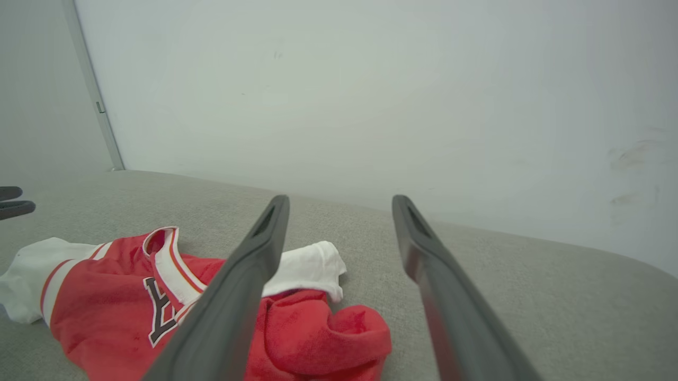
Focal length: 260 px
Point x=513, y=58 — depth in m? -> 0.462 m
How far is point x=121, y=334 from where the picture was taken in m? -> 0.207 m
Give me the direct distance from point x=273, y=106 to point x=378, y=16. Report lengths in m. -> 0.309 m
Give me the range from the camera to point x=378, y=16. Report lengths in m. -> 0.500 m
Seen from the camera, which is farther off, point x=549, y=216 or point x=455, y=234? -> point x=549, y=216
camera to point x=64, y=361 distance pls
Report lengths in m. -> 0.192 m
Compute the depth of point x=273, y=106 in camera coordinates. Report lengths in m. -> 0.638 m
